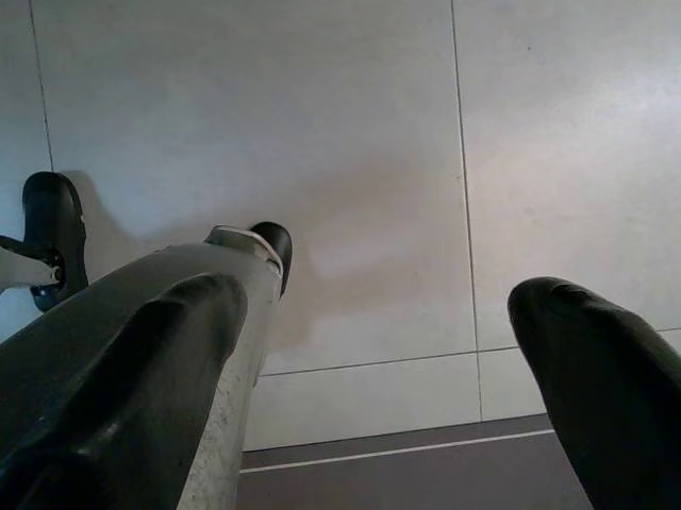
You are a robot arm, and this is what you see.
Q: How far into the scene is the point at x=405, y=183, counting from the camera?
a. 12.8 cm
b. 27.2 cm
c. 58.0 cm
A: c
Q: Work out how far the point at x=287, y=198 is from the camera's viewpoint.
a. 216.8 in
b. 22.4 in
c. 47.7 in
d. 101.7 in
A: b
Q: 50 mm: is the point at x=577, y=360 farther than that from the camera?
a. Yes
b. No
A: a
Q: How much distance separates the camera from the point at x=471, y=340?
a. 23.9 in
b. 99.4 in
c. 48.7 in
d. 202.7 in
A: a
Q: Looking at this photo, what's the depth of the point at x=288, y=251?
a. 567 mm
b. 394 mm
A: a
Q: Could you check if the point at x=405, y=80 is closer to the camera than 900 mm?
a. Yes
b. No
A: a
